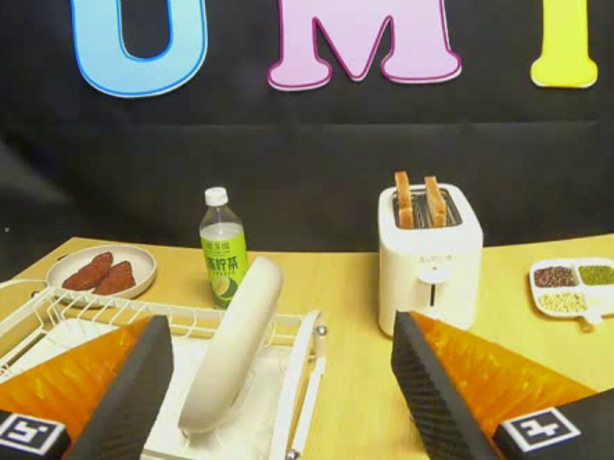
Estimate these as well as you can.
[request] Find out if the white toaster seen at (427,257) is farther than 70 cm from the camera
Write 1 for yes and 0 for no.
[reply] 0
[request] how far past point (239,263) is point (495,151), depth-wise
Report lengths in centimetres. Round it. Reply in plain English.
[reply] Taking point (239,263) as the reference, point (495,151) is farther away by 18 cm.
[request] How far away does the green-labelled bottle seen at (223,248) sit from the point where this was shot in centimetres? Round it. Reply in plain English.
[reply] The camera sees the green-labelled bottle seen at (223,248) at a depth of 59 cm.
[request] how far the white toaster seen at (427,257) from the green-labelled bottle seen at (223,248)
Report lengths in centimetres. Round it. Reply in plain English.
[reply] The distance of the white toaster seen at (427,257) from the green-labelled bottle seen at (223,248) is about 26 cm.
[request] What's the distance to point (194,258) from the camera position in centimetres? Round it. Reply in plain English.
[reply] Point (194,258) lies at roughly 82 cm from the camera.
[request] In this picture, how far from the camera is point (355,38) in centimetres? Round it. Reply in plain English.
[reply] Measured from the camera, point (355,38) is 68 cm away.
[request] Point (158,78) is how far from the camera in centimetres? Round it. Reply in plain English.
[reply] The camera is separated from point (158,78) by 73 cm.
